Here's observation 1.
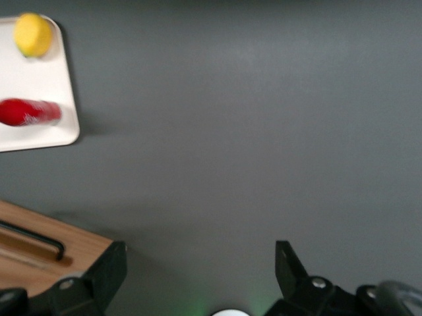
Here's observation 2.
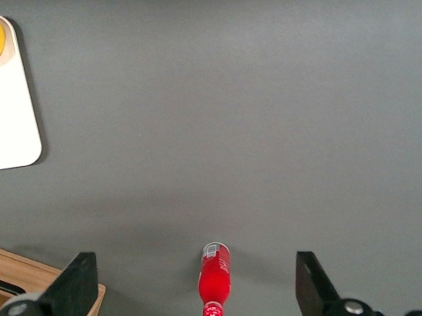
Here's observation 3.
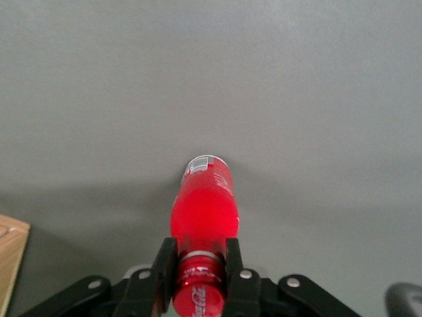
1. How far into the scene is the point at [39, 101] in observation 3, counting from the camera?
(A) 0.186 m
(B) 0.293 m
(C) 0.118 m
(B)
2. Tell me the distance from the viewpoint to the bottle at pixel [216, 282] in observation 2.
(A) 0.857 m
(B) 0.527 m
(B)
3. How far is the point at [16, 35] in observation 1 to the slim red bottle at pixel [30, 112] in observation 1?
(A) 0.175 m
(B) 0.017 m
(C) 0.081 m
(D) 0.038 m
(A)
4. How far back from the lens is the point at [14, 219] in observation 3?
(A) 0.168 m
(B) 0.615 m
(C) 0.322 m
(C)
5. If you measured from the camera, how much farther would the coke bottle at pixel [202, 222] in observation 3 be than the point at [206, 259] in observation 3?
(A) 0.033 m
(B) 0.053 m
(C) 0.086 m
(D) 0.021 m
(A)
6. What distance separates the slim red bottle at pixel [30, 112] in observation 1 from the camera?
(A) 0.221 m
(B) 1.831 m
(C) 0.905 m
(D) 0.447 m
(D)
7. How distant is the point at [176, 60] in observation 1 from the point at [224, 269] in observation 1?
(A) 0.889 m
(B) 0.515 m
(B)
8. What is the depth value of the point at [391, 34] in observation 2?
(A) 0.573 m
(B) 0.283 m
(A)
